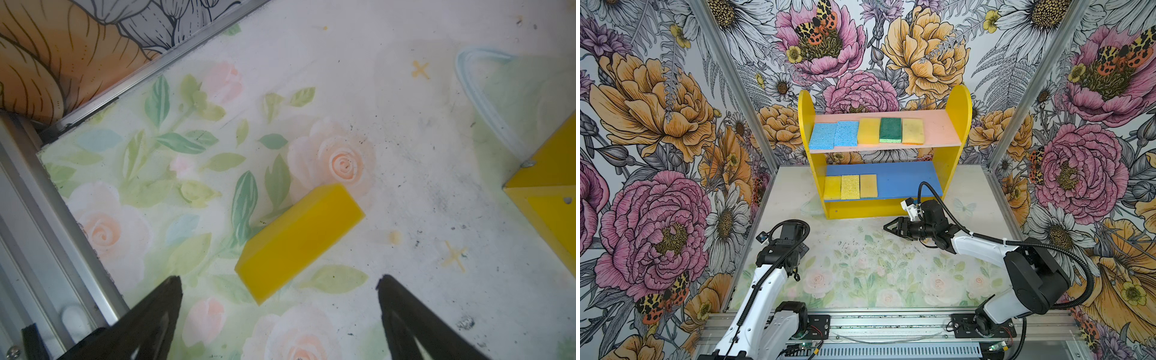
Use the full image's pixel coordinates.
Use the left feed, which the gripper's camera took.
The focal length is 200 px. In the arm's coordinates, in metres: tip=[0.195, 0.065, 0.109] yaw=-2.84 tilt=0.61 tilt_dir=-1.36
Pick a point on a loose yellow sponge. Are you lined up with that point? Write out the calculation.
Loose yellow sponge: at (299, 240)
Where the gripper would land if lowered vertically: (276, 270)
Error right in the image ≈ 0.015 m
Error up in the image ≈ 0.016 m
Image right, in the arm's axes = (cos(yaw), sin(yaw)) = (cos(-2.84), sin(-2.84)) = (-0.955, -0.297)
Image up, in the arm's axes = (-sin(yaw), cos(yaw)) = (0.297, -0.955)
Move = error right × image right + error up × image up = 0.015 × (-0.955, -0.297) + 0.016 × (0.297, -0.955) = (-0.010, -0.020) m
Goal = tip + move = (0.195, 0.065) + (-0.010, -0.020) = (0.185, 0.045) m
Length of the move = √((-0.010)² + (-0.020)²) = 0.022 m
Lined up (within 0.02 m)? 0.022 ≥ 0.02, so no
